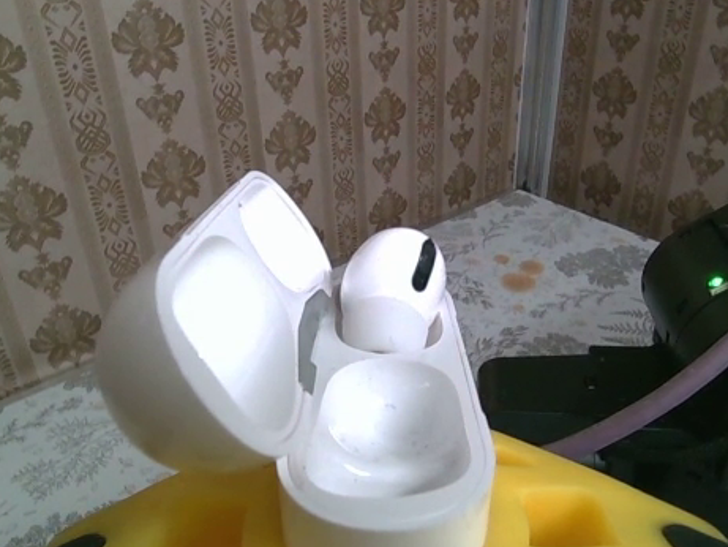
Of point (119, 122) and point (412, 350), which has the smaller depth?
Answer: point (412, 350)
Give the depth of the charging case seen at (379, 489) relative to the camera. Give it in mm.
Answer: 60
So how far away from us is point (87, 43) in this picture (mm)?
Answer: 533
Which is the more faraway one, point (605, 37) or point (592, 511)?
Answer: point (605, 37)
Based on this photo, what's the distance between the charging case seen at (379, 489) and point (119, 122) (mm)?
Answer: 592
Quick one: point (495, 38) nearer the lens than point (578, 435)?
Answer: nope
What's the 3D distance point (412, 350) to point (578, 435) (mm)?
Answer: 168
